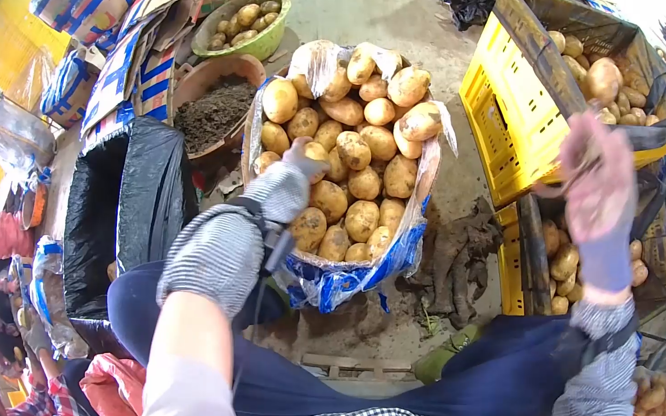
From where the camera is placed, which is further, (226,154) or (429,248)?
(226,154)

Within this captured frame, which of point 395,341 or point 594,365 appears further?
point 395,341

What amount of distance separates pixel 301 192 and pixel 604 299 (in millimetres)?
430

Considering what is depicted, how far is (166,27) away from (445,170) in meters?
1.17

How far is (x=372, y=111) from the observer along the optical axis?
1.868ft

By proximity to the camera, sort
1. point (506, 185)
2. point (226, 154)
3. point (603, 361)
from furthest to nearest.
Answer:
1. point (226, 154)
2. point (506, 185)
3. point (603, 361)

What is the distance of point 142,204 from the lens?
0.49 m

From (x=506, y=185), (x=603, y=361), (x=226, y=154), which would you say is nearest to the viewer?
(x=603, y=361)

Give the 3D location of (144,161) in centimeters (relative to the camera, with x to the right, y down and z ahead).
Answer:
(-43.3, -10.1, 52.0)

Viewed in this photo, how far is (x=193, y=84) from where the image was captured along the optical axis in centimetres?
86.2

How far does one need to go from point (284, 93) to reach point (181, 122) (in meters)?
0.53

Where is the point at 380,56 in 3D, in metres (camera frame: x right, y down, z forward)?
(0.091, -0.315, 0.511)

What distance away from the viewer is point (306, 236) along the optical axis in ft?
1.80

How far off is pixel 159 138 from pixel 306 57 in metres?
0.39

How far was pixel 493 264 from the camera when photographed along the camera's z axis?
2.171 ft

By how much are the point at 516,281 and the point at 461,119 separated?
52.0 centimetres

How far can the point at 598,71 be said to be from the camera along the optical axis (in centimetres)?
28.9

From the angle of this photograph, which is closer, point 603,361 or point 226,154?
point 603,361

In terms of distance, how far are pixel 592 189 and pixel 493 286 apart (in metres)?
0.53

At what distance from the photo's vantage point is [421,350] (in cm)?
64.1

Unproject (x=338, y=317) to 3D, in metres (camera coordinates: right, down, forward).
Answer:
(0.010, 0.287, 0.696)

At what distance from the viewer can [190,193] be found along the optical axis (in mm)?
613

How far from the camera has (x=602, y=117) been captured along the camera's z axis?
0.37 metres
